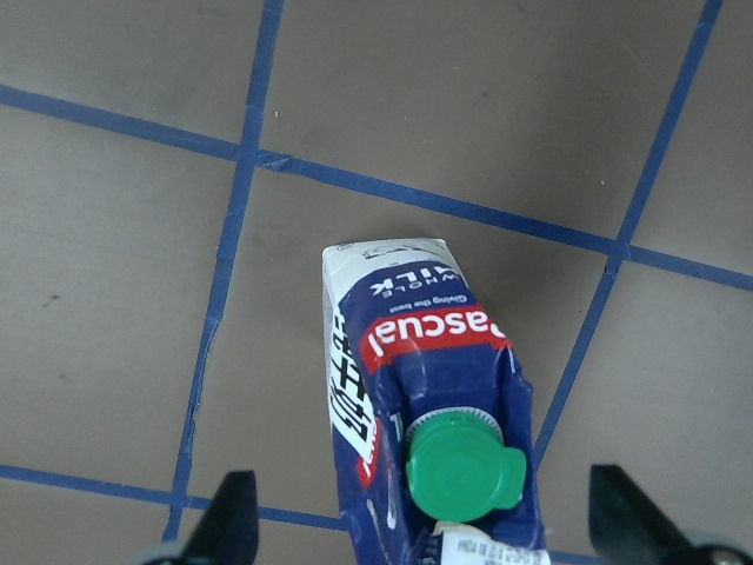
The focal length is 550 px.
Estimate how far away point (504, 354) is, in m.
0.168
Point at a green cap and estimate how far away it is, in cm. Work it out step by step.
Position in the image: (464, 473)
Endpoints: (409, 457), (524, 476)
Apparent size = √((524 − 409)² + (476 − 457)²) = 117 px
Physical size ≈ 3.4 cm
Distance = focal length × physical size ÷ apparent size = 550 × 3.4 ÷ 117 = 16.0 cm
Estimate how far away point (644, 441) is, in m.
0.387
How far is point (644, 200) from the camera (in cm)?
33.2
